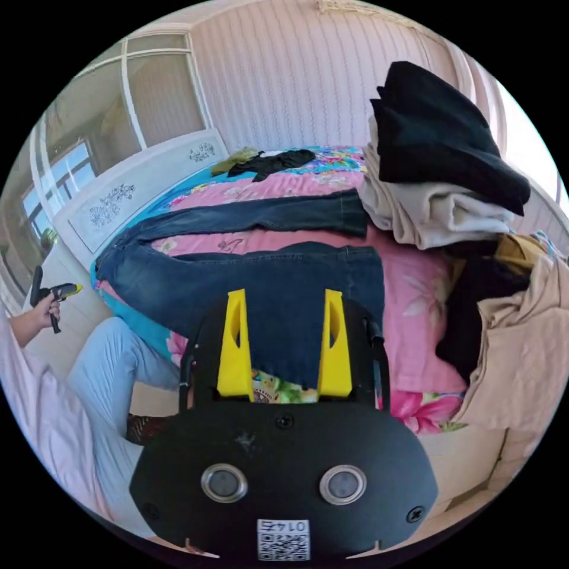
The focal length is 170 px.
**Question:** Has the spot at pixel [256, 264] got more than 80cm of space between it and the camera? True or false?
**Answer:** false

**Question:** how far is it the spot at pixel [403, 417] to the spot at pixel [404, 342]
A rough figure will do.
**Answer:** 12cm

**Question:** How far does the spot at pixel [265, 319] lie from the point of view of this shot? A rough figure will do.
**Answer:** 26cm

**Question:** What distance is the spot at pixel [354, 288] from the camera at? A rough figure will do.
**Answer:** 26cm

